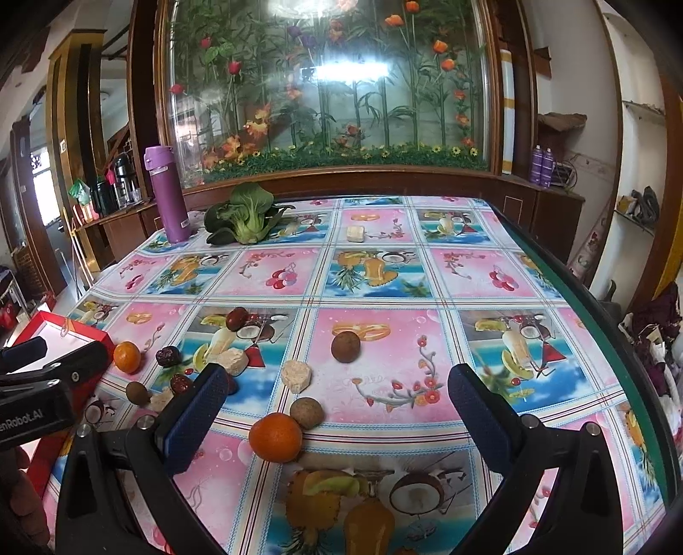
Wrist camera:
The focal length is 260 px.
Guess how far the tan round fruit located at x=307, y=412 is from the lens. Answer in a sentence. Looking through the camera, the tan round fruit located at x=307, y=412 is about 6.2 in away.
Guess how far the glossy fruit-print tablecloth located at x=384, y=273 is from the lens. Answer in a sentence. Looking through the camera, the glossy fruit-print tablecloth located at x=384, y=273 is about 12.9 in away.
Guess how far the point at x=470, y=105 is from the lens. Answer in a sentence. Looking through the camera, the point at x=470, y=105 is about 39.6 in away.
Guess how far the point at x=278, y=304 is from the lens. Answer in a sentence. Looking through the camera, the point at x=278, y=304 is about 11.2 in away.
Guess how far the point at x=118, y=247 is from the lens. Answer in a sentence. Looking through the camera, the point at x=118, y=247 is about 49.6 in away.
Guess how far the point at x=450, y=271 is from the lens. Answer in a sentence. Looking through the camera, the point at x=450, y=271 is about 12.7 in away.
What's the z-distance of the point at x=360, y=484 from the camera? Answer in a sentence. Judging by eye, the point at x=360, y=484 is 5.0 in from the camera.
